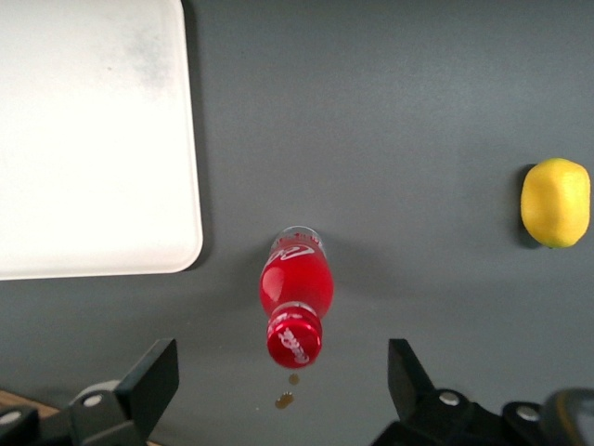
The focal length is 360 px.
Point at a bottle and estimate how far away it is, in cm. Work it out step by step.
Location: (295, 279)
Edges: (260, 297), (331, 297)
Apparent size = 331 - 260 = 71 px
True size ≈ 4.7 cm
Distance from the camera = focal length × true size / apparent size = 360 × 4.7 / 71 = 23.8 cm
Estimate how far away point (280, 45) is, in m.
0.324
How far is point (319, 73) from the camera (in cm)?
32.9
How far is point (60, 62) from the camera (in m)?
0.323
